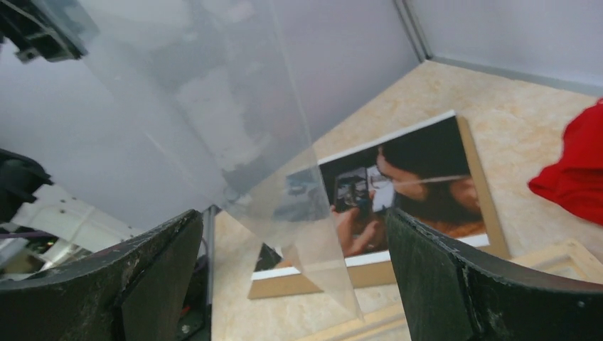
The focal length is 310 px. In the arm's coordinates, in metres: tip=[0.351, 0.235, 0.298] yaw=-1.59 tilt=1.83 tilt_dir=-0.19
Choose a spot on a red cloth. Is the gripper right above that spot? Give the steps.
Red cloth: pixel (568, 182)
Going straight down, the gripper lands: below the image
Offset right in the image ~ 0.202 m
Offset up in the image ~ 0.149 m
Image right, in the arm's axes = (cos(yaw), sin(yaw)) = (cos(-1.59), sin(-1.59)) = (-0.019, -1.000)
Image up, in the arm's axes = (-sin(yaw), cos(yaw)) = (1.000, -0.019)
Move = offset right * image right + offset up * image up = 0.202 * (-0.019, -1.000) + 0.149 * (1.000, -0.019) = (0.145, -0.205) m
Goal = tip + move = (0.351, 0.235) + (0.145, -0.205) = (0.496, 0.030) m
Distance to move = sqrt(0.145**2 + (-0.205)**2) = 0.251 m
Lined up (within 0.02 m)? 0.251 >= 0.02, so no
